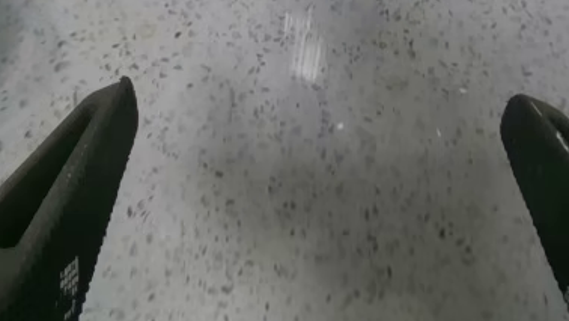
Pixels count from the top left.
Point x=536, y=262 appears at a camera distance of 204 millimeters.
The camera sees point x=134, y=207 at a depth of 207 millimeters.
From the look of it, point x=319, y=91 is 218 millimeters from the camera.
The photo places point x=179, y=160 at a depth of 211 millimeters.
